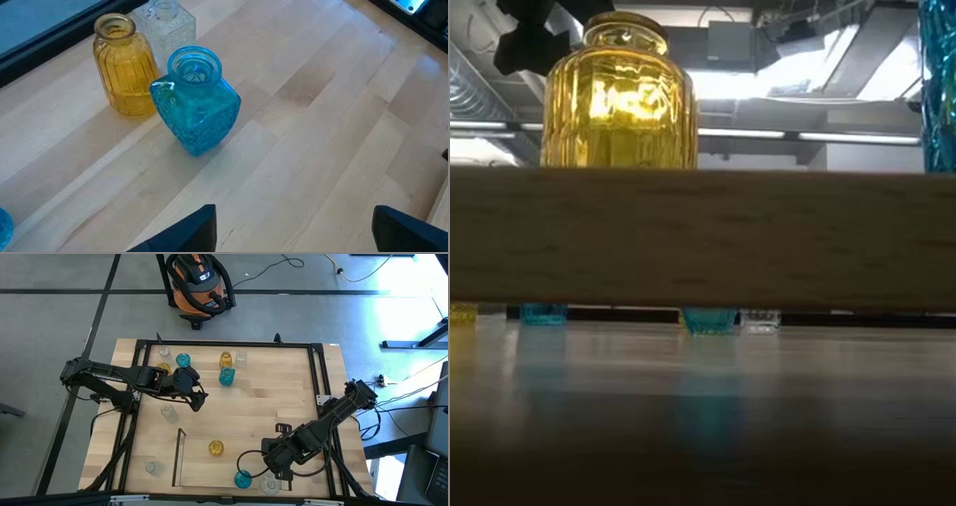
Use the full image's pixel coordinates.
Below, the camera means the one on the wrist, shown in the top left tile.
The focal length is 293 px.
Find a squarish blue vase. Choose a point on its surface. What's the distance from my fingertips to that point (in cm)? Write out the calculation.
Where the fingertips would meet: pixel (294, 216), depth ~ 11.0 cm
Squarish blue vase: pixel (195, 101), depth ~ 26.9 cm
Forward = object depth - fingertip depth = 26.9 - 11.0 = 15.9 cm
Right of the fingertips ~ -7.6 cm
Down from the fingertips ~ -7.8 cm
Distance = sqrt(forward**2 + right**2 + down**2) = sqrt(15.9**2 + (-7.6)**2 + (-7.8)**2) = 19.3 cm
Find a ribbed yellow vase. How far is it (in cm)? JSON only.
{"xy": [123, 65], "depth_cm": 29.2}
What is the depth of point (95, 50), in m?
0.286
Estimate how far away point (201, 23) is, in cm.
44.4
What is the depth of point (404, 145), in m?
0.429
